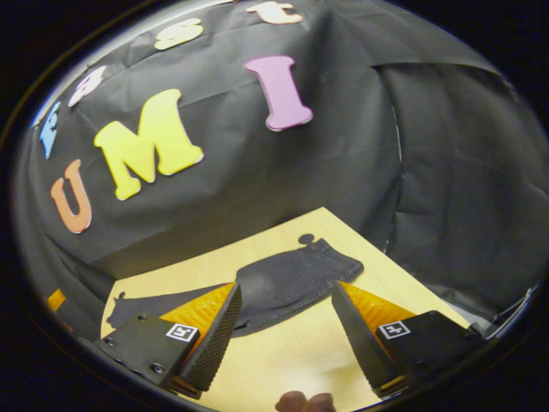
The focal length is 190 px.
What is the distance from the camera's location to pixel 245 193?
0.602 metres

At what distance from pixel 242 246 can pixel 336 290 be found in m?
0.508

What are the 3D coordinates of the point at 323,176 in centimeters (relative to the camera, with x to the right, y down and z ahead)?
(18.2, -12.6, 66.1)

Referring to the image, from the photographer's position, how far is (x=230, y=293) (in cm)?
11.8

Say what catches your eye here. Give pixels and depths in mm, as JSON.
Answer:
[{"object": "jeans", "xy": [300, 269], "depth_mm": 428}]

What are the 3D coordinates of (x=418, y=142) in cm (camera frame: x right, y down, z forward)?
(58.3, -30.5, 53.7)

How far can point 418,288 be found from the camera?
0.867 feet

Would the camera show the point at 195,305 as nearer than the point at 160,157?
Yes

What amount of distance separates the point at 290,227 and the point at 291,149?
30.9cm

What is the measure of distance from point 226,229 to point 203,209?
11.6cm

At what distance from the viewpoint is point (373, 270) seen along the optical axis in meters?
0.363

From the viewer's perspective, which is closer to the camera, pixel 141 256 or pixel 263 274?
pixel 263 274

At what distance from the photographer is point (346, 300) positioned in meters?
0.100

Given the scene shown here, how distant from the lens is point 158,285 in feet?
1.589

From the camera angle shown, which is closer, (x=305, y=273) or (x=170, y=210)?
(x=305, y=273)

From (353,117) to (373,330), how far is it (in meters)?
0.724

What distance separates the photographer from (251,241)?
61.6cm

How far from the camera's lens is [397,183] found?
0.710 m
